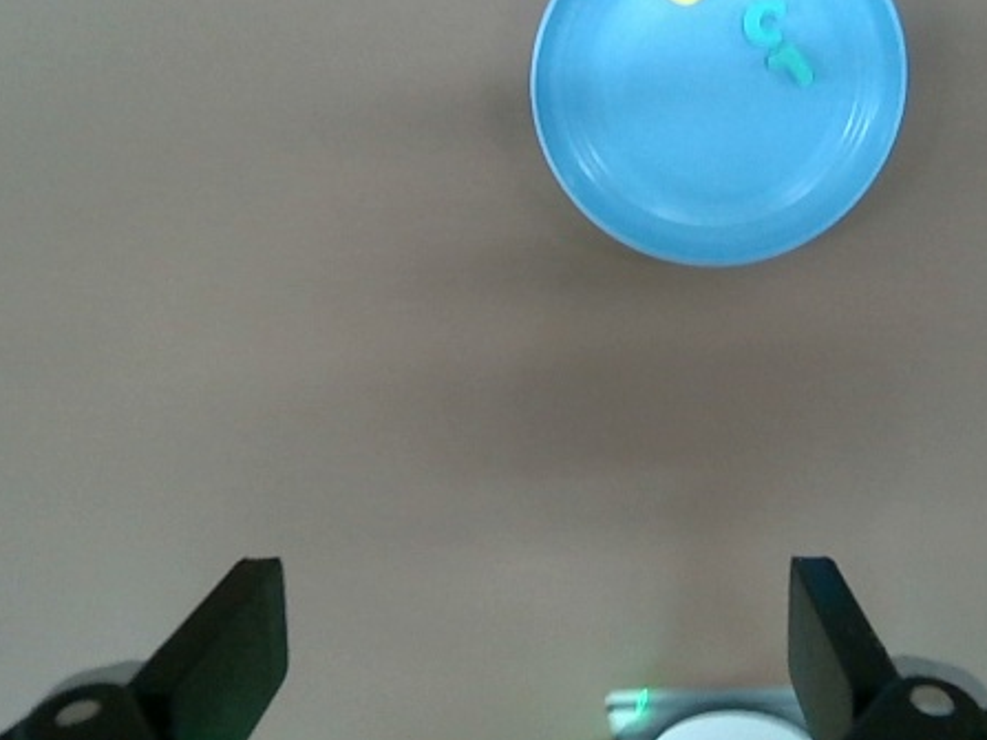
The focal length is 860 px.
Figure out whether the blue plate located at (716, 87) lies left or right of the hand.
right
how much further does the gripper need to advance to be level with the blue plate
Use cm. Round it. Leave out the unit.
32
